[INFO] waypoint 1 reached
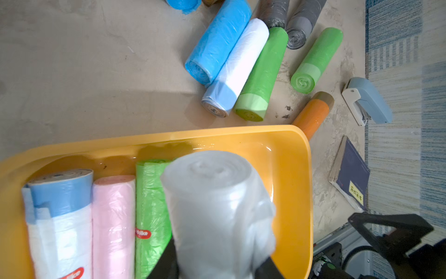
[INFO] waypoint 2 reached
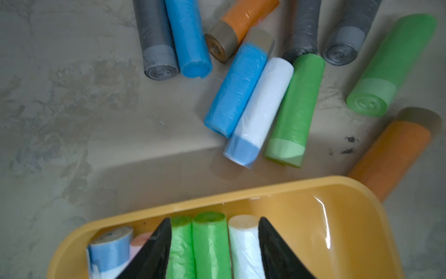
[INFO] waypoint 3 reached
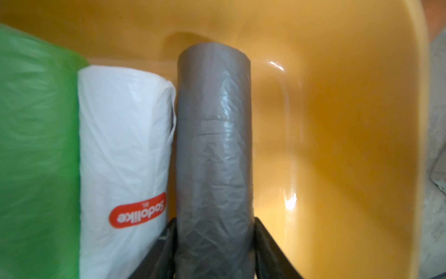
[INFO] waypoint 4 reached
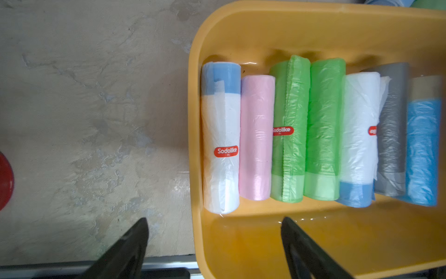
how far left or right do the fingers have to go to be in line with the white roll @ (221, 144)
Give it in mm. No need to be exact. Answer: 6 to the right
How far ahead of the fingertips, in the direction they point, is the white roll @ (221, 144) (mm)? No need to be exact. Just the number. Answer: 73
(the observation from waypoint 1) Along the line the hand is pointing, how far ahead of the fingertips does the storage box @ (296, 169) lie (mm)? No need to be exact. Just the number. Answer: 152
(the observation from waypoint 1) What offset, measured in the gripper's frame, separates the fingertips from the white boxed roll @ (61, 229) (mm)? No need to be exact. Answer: 133 to the left, 40 down and 23 forward
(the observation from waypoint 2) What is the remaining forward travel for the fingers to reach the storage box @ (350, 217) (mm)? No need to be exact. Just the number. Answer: 72
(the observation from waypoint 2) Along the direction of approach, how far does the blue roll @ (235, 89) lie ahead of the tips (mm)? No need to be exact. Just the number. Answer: 151
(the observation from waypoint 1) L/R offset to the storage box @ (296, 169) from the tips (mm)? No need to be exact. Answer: 140 to the right
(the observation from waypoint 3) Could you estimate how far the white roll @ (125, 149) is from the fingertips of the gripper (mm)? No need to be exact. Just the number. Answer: 65
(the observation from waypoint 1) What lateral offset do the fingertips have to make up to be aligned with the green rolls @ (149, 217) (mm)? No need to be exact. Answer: 72 to the left
